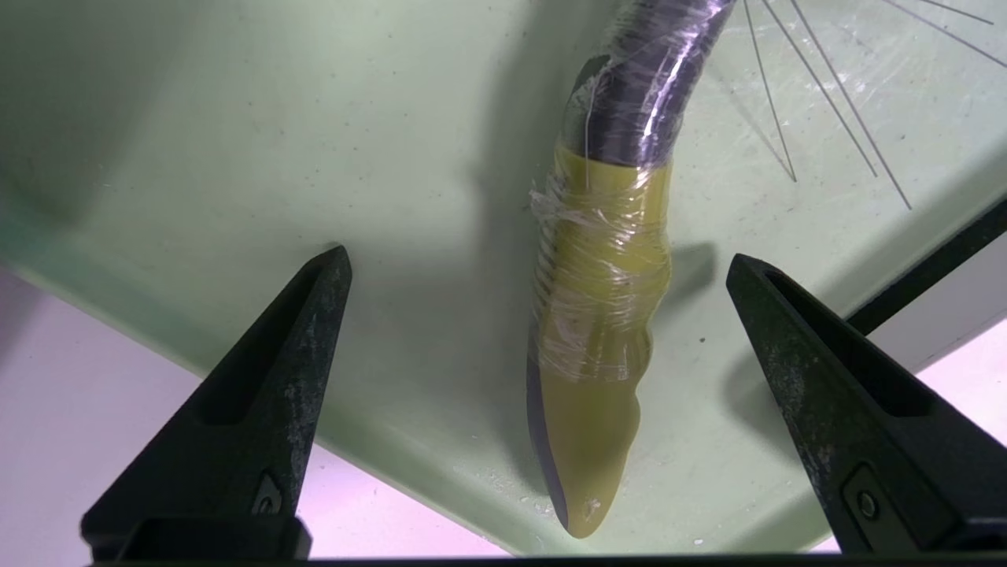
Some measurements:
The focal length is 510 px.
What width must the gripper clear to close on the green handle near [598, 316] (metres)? ~0.026 m
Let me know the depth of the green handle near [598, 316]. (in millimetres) ~104 mm
